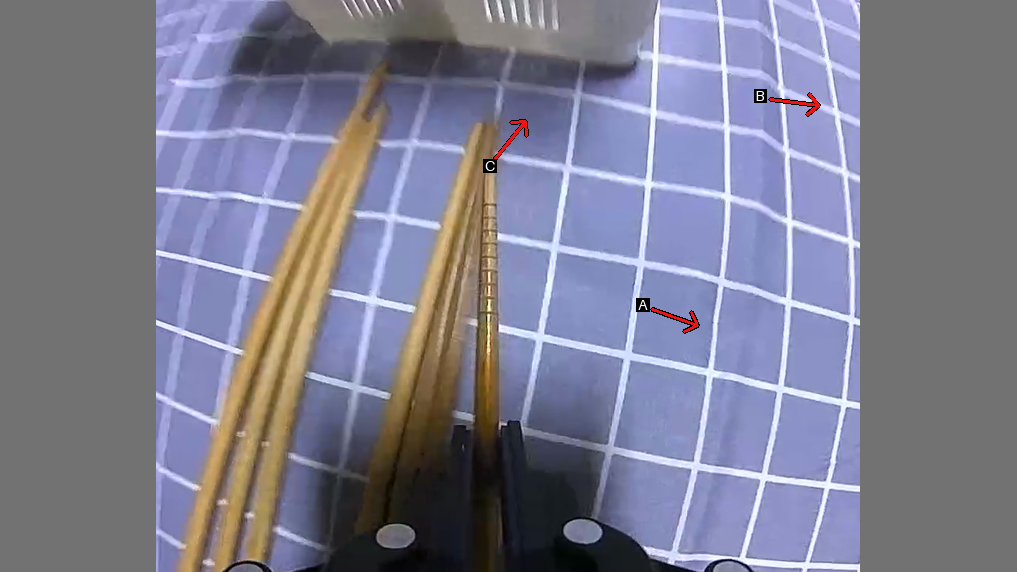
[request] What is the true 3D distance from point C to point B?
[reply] 0.116 metres
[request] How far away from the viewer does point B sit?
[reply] 0.149 metres
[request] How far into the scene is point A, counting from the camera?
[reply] 0.135 metres
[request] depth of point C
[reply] 0.154 metres
